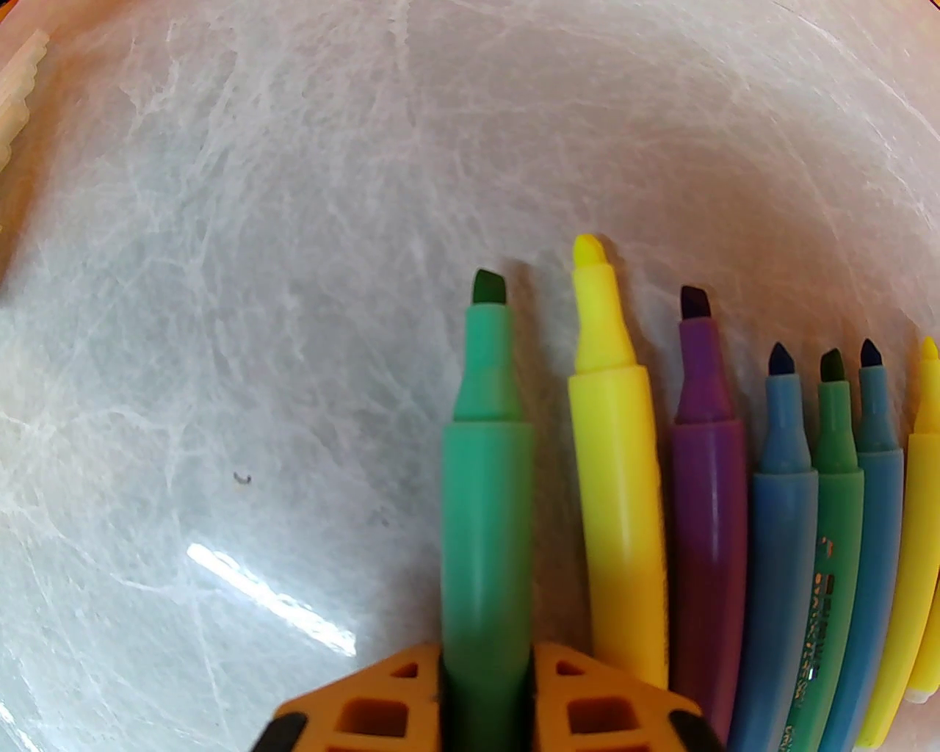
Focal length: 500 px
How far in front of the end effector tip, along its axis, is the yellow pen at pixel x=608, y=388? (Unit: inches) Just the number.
0.6
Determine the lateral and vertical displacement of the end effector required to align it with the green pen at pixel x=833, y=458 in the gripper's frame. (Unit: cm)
right by 7.1, up by 3.8
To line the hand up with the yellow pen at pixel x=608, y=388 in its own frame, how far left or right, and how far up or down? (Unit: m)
right by 0.020, up by 0.050
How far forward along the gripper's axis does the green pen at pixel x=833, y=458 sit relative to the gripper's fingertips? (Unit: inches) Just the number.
0.3
